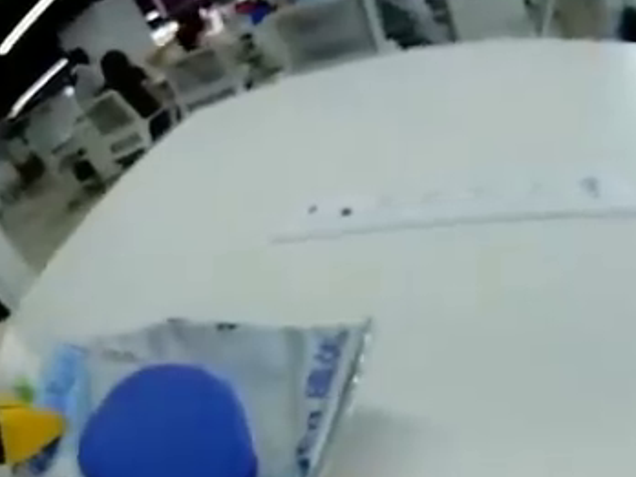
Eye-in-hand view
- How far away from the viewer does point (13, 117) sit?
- Approx. 392cm
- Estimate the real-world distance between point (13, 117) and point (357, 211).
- Approx. 574cm
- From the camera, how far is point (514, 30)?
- Approx. 225cm
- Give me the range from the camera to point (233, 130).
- Approx. 63cm
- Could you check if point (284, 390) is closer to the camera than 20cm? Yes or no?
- Yes
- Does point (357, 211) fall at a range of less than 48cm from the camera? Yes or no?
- Yes
